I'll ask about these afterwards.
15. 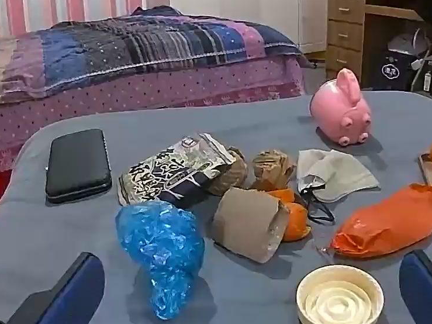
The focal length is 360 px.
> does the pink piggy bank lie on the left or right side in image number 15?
right
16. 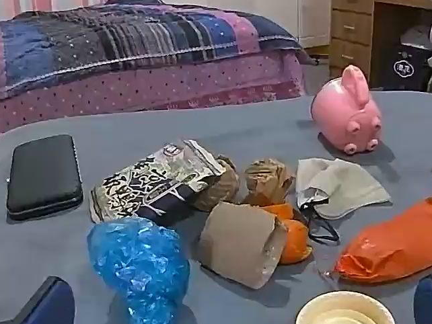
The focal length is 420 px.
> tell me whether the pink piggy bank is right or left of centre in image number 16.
right
